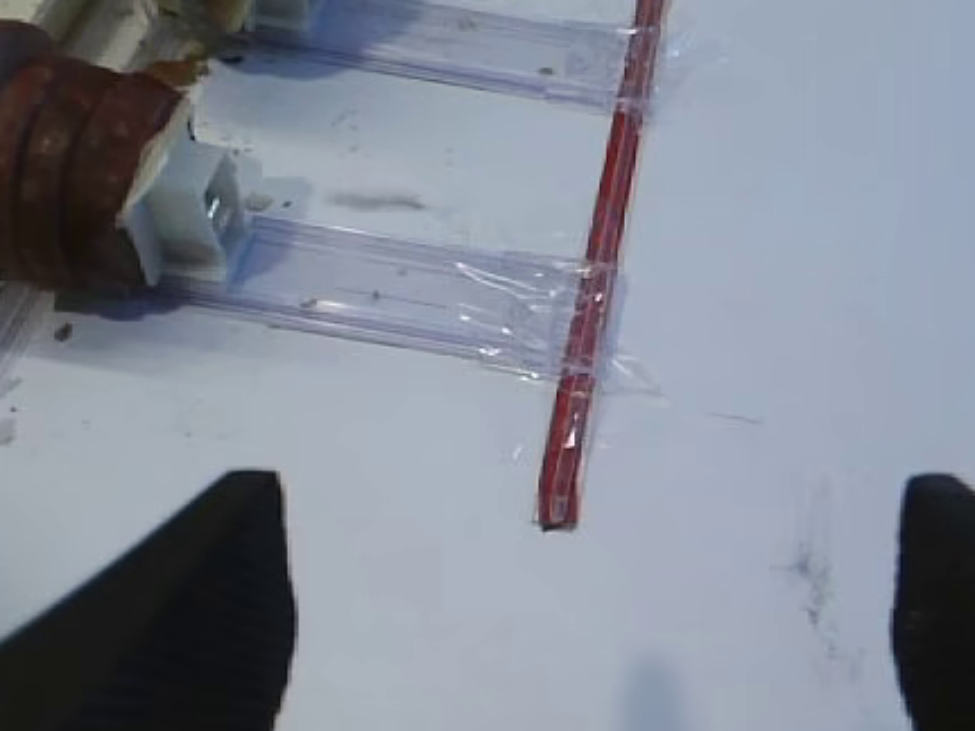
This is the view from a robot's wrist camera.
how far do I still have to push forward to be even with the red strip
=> 16.1 cm
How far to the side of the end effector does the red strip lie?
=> left: 0.8 cm
